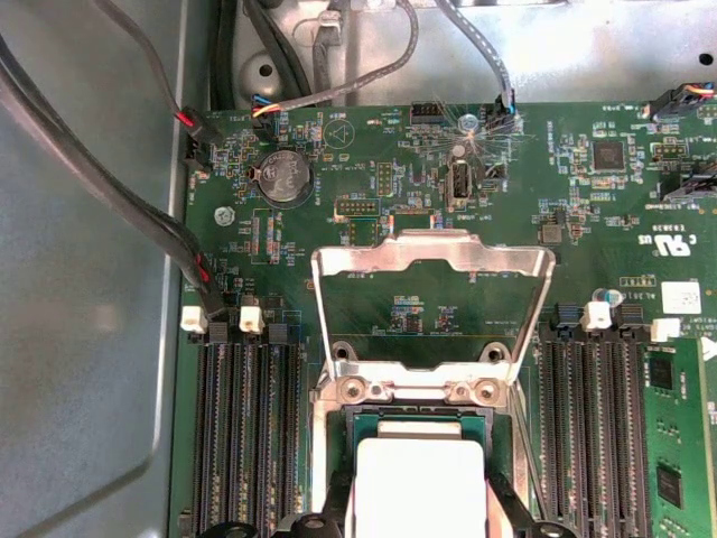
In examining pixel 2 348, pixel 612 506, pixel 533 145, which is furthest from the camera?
pixel 533 145

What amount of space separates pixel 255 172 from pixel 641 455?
6.63 inches

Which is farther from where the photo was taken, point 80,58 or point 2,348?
point 80,58

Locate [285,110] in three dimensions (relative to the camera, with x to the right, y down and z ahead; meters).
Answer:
(-0.027, -0.059, 0.160)

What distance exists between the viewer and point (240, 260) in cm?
17.1

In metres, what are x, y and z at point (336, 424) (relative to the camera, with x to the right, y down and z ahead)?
(-0.008, 0.054, 0.160)

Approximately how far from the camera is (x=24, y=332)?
0.101 m

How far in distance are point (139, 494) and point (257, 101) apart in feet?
0.462

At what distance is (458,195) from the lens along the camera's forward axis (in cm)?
15.7

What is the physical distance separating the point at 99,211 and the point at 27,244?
0.092 feet

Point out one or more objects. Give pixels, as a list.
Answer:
- cpu cover (433, 248)

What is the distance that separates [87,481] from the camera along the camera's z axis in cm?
12.3

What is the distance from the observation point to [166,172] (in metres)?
0.166

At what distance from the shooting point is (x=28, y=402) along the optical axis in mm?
102

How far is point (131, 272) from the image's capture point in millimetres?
144

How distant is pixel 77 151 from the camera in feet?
0.305

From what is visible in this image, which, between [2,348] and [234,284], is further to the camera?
[234,284]
